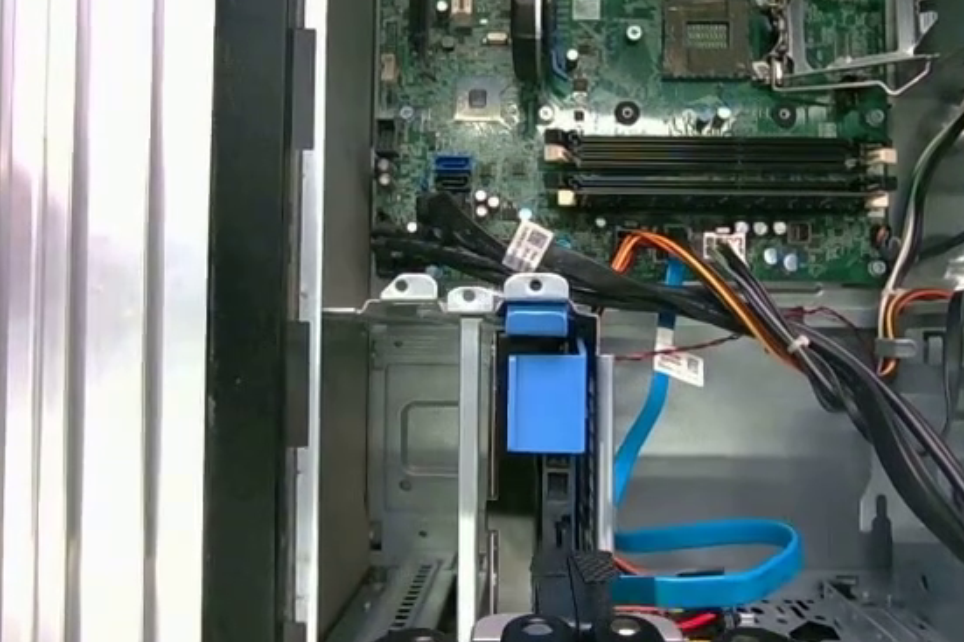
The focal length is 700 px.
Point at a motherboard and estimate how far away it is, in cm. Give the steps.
Position in the image: (581, 35)
Edges: (378, 85), (847, 85)
Apparent size = 847 - 378 = 469 px
Real size ≈ 21.9 cm
Depth = focal length * real size / apparent size = 700 * 21.9 / 469 = 32.7 cm
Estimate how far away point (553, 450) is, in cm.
18.6
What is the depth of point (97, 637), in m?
0.342
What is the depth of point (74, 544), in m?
0.344
